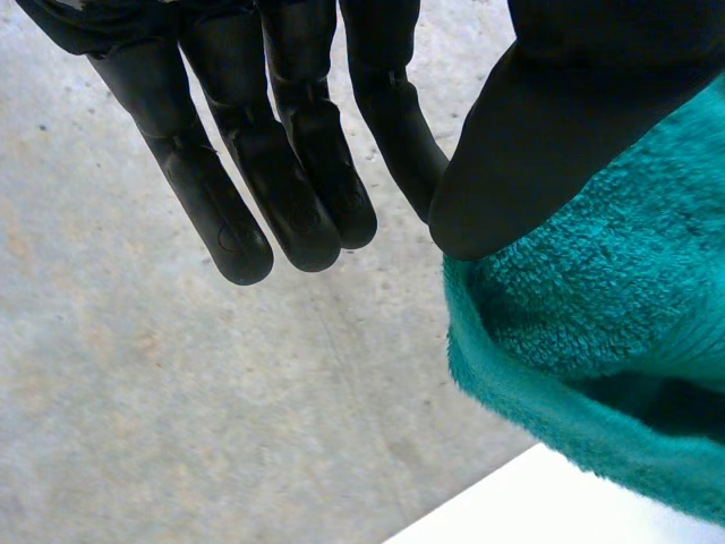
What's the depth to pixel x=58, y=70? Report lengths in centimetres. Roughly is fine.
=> 63 cm
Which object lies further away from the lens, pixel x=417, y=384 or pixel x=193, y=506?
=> pixel x=417, y=384
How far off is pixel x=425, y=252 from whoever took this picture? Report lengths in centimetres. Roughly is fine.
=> 76 cm
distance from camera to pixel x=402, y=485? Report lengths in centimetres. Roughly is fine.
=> 69 cm
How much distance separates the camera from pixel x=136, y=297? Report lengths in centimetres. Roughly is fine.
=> 62 cm
